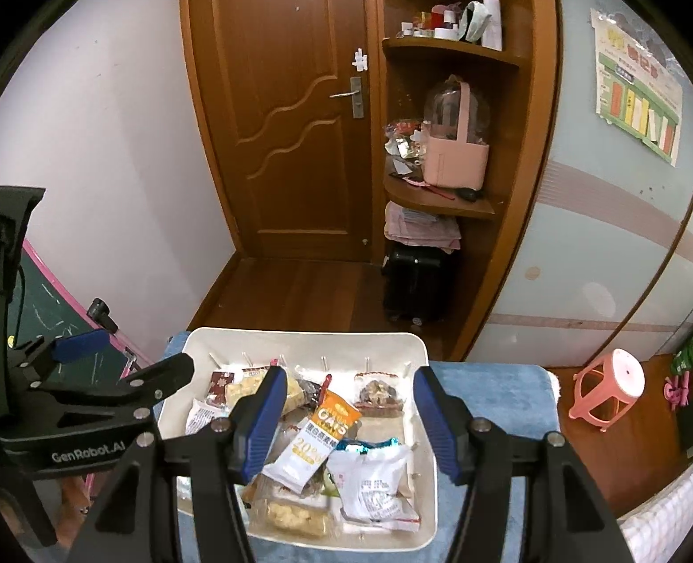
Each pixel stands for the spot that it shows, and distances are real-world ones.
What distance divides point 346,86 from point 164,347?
54.81 inches

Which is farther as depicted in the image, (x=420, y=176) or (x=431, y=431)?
(x=420, y=176)

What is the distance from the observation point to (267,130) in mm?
1100

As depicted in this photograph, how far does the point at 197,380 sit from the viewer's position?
0.326m

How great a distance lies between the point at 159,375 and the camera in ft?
0.338

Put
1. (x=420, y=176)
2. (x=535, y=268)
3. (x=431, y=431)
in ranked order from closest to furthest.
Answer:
(x=431, y=431), (x=535, y=268), (x=420, y=176)

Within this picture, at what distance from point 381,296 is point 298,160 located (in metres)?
0.797

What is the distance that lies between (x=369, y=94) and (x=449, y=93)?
52.0cm

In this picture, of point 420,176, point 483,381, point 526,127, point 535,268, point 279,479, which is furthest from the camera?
point 420,176

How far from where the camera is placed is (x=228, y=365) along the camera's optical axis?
383 mm

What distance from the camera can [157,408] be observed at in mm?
328

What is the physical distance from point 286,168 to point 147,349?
3.464ft

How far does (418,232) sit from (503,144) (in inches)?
18.72

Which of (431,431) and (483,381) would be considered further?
(483,381)

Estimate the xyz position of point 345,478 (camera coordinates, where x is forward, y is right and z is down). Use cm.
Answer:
(20.9, -0.2, 18.8)

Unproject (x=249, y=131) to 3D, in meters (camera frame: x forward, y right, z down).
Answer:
(1.108, -0.463, -0.728)

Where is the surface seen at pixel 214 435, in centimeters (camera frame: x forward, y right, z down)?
(6.7, -4.1, 4.7)

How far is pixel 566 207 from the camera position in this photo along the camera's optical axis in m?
0.495

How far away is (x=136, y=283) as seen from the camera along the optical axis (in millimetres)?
850

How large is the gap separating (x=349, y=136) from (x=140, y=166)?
0.898 meters

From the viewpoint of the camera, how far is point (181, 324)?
45.41 inches

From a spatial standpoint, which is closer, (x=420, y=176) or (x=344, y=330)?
(x=420, y=176)

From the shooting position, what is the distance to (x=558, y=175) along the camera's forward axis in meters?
0.450
